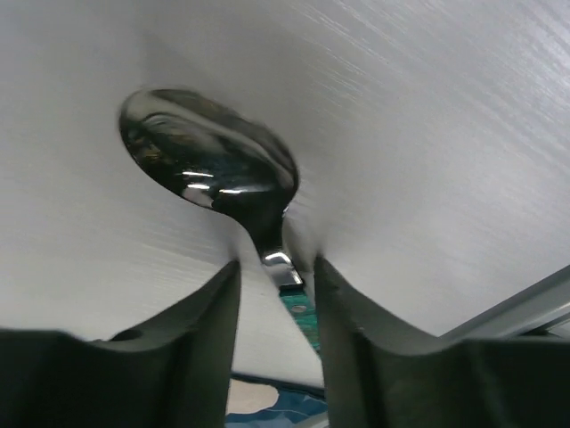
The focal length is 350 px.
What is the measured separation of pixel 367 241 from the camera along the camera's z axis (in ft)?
0.46

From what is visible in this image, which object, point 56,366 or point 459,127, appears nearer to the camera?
point 56,366

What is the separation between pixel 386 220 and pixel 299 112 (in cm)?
5.6

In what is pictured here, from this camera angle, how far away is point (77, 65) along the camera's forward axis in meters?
0.09

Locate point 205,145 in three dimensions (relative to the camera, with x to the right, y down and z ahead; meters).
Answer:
(-0.023, -0.021, 0.101)

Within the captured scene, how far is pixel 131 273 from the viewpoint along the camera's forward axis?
14.9 cm

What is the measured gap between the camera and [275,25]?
0.08 m

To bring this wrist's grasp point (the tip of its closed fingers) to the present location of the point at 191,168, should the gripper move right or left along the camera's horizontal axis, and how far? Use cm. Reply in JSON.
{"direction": "left", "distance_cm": 2.4}

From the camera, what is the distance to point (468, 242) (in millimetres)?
143

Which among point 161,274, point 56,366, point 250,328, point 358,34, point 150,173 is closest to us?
point 56,366

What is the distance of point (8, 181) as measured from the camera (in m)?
0.11

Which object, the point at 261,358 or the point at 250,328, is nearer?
the point at 250,328

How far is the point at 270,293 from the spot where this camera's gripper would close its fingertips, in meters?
0.02

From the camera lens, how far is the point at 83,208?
122 millimetres

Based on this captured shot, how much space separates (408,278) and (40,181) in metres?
0.15

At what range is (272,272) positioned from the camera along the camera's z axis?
5.59 inches

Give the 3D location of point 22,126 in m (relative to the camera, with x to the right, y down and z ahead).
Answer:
(-0.076, -0.026, 0.100)

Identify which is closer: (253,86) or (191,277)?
(253,86)

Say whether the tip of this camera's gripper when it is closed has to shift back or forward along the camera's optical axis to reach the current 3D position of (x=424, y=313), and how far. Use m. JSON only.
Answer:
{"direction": "forward", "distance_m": 0.033}

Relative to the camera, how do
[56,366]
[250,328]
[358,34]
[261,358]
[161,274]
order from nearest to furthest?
1. [56,366]
2. [358,34]
3. [161,274]
4. [250,328]
5. [261,358]

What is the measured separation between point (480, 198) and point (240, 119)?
0.296 ft

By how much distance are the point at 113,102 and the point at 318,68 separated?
0.06 meters

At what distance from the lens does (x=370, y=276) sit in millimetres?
157

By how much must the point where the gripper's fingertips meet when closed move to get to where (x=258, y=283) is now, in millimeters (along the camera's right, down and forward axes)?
(-8, 10, 8)

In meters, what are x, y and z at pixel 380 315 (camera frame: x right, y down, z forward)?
(0.024, 0.025, 0.088)

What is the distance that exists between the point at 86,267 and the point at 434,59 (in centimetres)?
14.8

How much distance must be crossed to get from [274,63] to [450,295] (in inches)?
5.51
